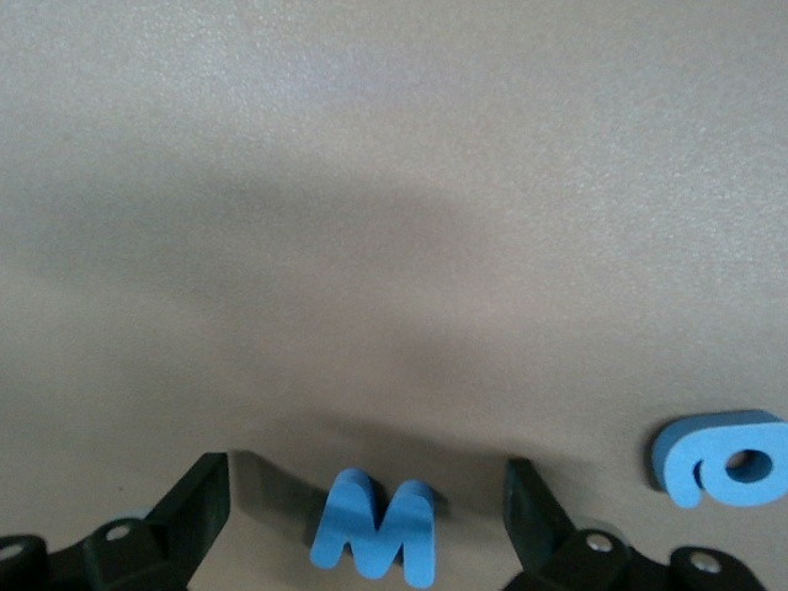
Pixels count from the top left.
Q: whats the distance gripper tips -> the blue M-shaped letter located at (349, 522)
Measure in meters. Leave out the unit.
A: 0.023
